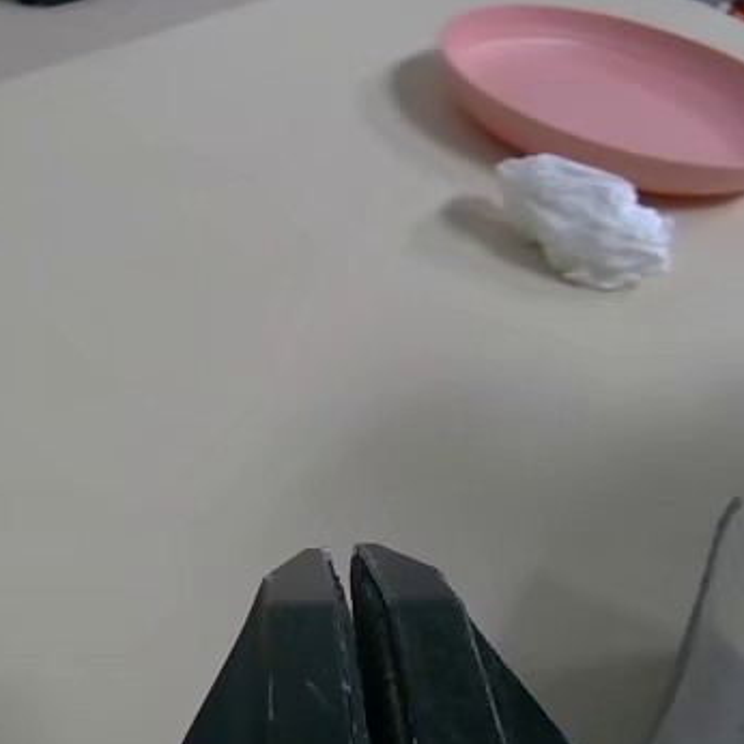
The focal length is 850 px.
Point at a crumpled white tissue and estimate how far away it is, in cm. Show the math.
Location: (588, 220)
Edges: (515, 159), (647, 277)
Size in pixels = sqrt((647 - 515)^2 + (277 - 159)^2) = 177 px
True size ≈ 6.8 cm
Depth = focal length * true size / size in pixels = 850 * 6.8 / 177 = 32.7 cm
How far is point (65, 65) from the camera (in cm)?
40.4
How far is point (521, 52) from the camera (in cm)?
46.6
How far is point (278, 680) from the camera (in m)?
0.069
